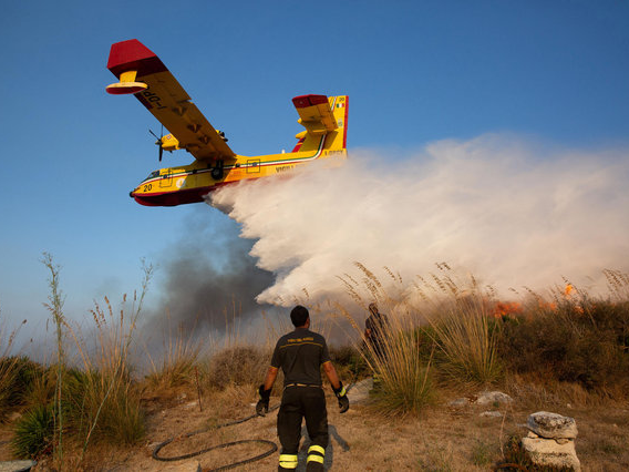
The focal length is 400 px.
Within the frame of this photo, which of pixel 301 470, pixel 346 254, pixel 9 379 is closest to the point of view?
pixel 301 470

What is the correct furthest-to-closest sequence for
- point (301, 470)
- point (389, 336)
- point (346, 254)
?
1. point (346, 254)
2. point (389, 336)
3. point (301, 470)

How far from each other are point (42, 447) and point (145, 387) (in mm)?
3300

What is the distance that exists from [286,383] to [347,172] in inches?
437

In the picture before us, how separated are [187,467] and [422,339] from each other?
221 inches

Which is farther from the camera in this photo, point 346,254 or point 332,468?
point 346,254

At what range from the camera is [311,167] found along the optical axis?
14.9 metres

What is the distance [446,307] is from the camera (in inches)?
295

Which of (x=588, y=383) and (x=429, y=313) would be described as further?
(x=429, y=313)

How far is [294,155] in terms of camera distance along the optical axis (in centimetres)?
1545

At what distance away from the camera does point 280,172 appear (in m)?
15.2

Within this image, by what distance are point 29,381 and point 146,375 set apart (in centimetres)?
220

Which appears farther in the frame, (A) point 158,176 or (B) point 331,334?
(A) point 158,176

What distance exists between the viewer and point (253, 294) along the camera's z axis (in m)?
24.5

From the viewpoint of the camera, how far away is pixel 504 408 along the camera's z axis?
6154mm

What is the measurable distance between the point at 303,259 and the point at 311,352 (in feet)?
29.0

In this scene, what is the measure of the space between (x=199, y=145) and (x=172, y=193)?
95.4 inches

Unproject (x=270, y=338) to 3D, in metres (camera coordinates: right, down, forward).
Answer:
(-1.00, 2.33, 9.20)

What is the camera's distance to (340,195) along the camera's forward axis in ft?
44.7

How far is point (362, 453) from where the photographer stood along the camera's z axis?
4921 mm

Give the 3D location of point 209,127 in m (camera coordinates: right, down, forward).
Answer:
(-3.74, -3.85, 14.42)

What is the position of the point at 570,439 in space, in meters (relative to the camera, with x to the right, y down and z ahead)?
(2.37, 1.88, 3.76)

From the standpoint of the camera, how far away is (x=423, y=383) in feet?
20.0
